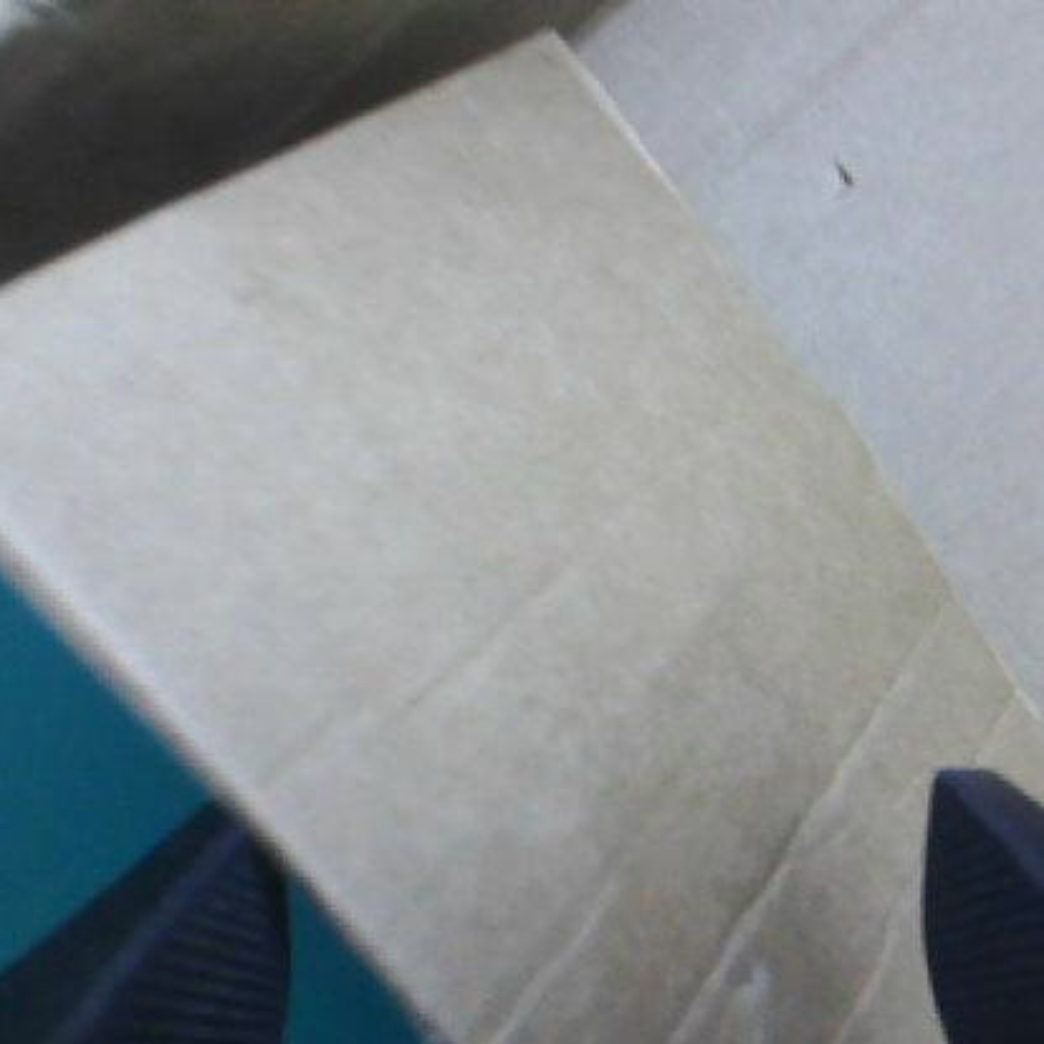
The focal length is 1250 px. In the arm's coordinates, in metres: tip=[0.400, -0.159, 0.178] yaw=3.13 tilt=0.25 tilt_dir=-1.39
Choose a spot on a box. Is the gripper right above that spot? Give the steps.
Box: at (501, 582)
Where the gripper would land: (606, 859)
Error right in the image ≈ -0.010 m
Error up in the image ≈ 0.027 m
Image right, in the arm's axes = (cos(yaw), sin(yaw)) = (cos(3.13), sin(3.13)) = (-1.000, 0.012)
Image up, in the arm's axes = (-sin(yaw), cos(yaw)) = (-0.012, -1.000)
Move = error right * image right + error up * image up = -0.010 * (-1.000, 0.012) + 0.027 * (-0.012, -1.000) = (0.010, -0.027) m
Goal = tip + move = (0.400, -0.159) + (0.010, -0.027) = (0.410, -0.186) m
Distance to move = sqrt(0.010^2 + (-0.027)^2) = 0.029 m
Lined up (within 0.02 m)? 0.029 >= 0.02, so no
